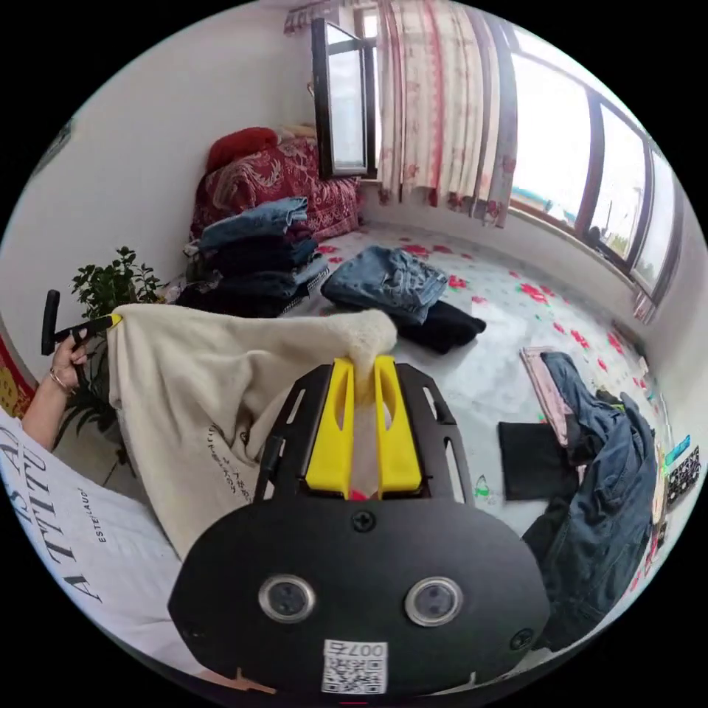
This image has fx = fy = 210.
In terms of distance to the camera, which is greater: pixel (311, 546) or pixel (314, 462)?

Pixel (314, 462).

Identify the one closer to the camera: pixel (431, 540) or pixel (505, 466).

Pixel (431, 540).

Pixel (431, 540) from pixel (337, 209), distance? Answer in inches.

59.1 inches.

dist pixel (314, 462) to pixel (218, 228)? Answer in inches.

28.4 inches.

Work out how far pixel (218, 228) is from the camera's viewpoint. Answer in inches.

18.9 inches.

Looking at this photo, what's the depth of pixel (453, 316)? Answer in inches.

21.6 inches.

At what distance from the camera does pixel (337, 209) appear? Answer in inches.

44.6 inches.

